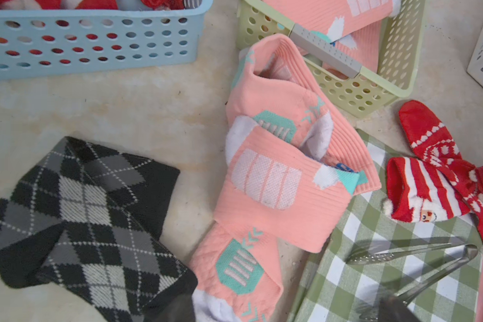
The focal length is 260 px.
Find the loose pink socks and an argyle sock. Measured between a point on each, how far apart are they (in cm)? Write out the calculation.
Loose pink socks: at (276, 168), depth ≈ 22.5 cm
Argyle sock: at (84, 223), depth ≈ 21.6 cm
Offset across the image ≈ 16.5 cm
Depth offset = 22.5 - 21.6 = 0.9 cm
Total distance = √(offset across the image² + depth offset²) = √(16.5² + 0.9²) = 16.5 cm
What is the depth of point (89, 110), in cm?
25.0
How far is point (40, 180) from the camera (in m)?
0.21
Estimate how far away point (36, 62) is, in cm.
22.4
